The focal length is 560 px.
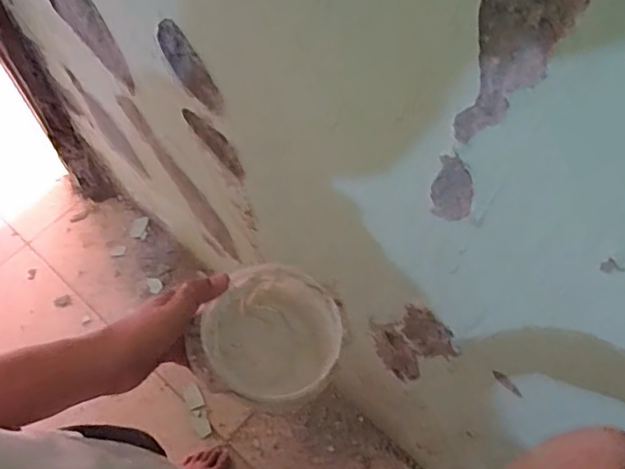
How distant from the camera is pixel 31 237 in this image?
5.236 feet

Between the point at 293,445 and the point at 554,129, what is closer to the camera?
the point at 554,129

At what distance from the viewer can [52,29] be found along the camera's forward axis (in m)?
1.096

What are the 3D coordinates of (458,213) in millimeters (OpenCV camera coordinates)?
(128, -18, 499)

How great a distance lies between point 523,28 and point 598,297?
222 millimetres

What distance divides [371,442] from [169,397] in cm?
49.9

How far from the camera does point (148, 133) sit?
3.295 feet

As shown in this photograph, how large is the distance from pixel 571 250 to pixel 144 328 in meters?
0.340

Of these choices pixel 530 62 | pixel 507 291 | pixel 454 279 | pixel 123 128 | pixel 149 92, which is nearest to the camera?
pixel 530 62

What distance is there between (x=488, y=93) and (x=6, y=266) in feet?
4.941

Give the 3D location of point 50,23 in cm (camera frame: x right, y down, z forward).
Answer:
(-50.6, -40.7, 107.8)

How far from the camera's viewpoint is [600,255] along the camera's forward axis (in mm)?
410

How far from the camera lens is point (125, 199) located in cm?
159.6

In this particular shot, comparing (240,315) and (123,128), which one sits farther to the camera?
(123,128)

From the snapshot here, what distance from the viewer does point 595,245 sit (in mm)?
408

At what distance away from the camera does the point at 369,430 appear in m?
1.329

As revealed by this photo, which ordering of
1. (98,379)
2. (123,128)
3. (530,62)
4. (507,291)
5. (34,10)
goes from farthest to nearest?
(123,128) > (34,10) > (507,291) > (98,379) > (530,62)

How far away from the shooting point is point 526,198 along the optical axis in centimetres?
42.9

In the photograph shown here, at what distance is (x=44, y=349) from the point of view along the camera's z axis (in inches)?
17.37

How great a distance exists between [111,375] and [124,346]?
0.029 m

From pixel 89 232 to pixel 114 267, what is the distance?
0.416 ft

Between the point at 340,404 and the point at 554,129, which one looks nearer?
the point at 554,129

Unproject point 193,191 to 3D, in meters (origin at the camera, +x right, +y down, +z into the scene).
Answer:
(-0.228, -0.081, 1.073)
